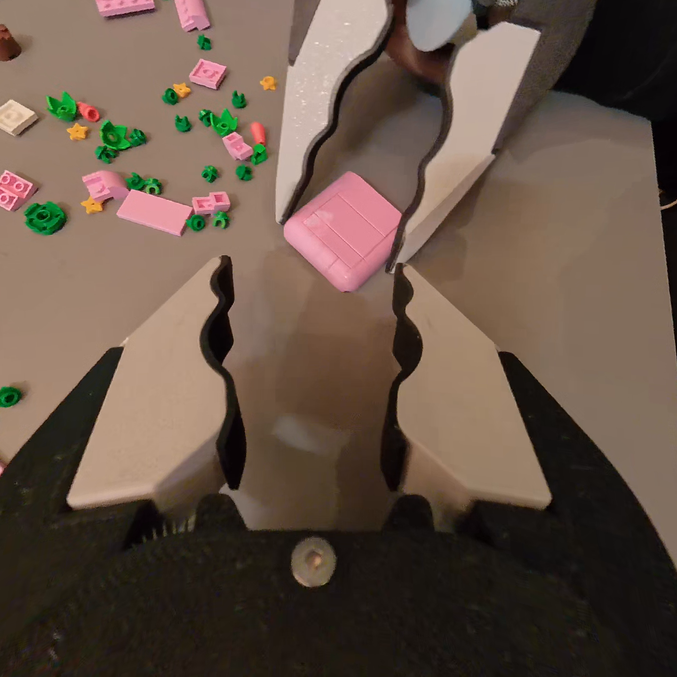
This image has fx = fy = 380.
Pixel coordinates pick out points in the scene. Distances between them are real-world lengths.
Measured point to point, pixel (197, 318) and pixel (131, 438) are 4 centimeters apart.
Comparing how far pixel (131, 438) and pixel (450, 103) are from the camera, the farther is pixel (450, 103).
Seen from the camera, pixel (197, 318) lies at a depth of 10 centimeters.
